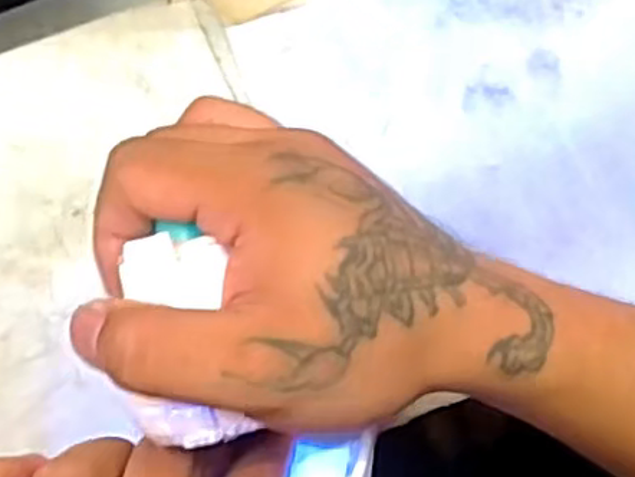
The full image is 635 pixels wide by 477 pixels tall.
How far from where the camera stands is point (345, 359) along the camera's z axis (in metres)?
0.242

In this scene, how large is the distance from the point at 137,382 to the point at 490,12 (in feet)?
0.993

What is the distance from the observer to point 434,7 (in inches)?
18.01

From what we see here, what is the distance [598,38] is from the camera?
0.433 metres

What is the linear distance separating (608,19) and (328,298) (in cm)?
28.6

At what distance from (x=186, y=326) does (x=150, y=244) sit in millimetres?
34

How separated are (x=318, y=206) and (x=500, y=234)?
8.17 inches

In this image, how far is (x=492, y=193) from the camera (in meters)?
0.437

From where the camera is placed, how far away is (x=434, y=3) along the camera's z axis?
458mm

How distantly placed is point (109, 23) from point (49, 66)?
1.56 inches

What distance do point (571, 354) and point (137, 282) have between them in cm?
13.4

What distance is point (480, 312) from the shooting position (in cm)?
25.9

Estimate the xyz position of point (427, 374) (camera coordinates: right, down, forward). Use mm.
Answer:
(35, 42, 256)

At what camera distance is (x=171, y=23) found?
489 mm

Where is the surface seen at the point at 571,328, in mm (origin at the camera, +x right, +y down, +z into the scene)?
(82, 29, 258)

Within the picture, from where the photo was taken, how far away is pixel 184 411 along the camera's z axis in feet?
0.853

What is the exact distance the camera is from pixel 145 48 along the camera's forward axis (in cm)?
49.0

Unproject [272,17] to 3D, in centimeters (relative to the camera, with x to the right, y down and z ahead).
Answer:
(-2.3, -12.2, 46.7)
